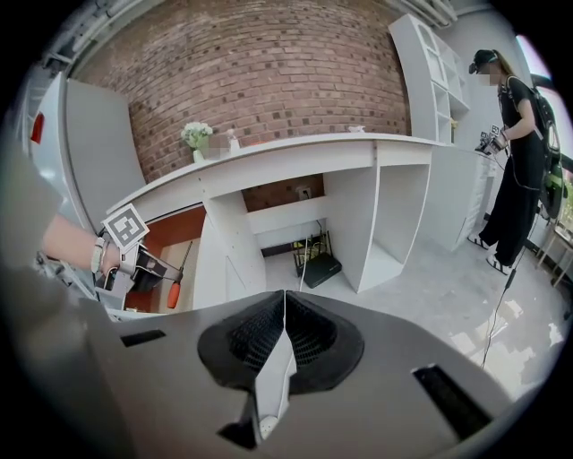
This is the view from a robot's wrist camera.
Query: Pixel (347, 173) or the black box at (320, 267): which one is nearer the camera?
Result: pixel (347, 173)
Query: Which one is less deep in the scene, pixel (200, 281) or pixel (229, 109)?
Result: pixel (200, 281)
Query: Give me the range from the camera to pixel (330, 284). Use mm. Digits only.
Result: 753
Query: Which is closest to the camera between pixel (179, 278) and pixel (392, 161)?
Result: pixel (179, 278)
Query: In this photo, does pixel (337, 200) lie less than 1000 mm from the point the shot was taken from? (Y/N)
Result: Y
